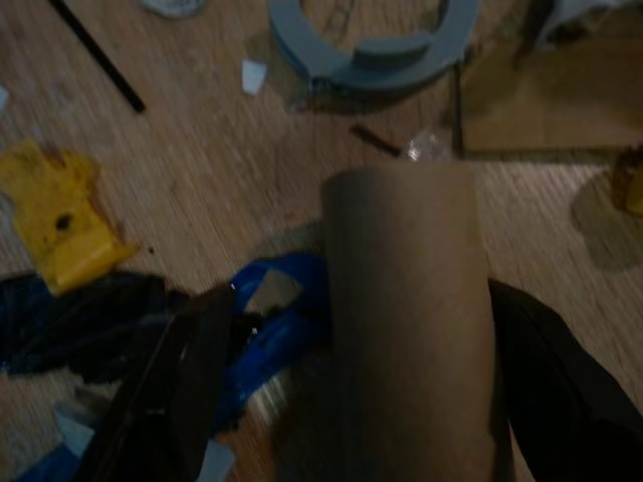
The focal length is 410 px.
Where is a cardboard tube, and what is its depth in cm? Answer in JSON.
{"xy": [423, 416], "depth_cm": 7.6}
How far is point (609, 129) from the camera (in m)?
0.124
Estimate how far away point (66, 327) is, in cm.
11.1
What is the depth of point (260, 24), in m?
0.139
